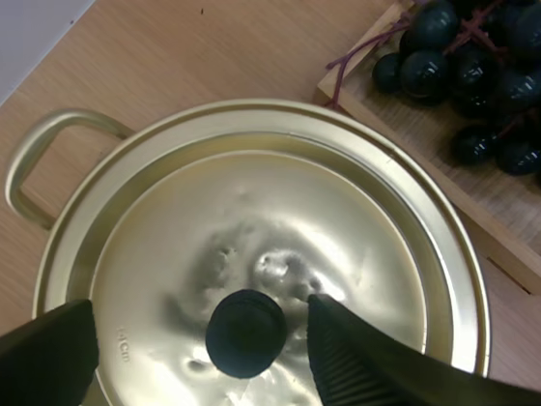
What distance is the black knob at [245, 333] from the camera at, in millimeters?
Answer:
115
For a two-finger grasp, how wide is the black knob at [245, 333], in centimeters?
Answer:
2.5
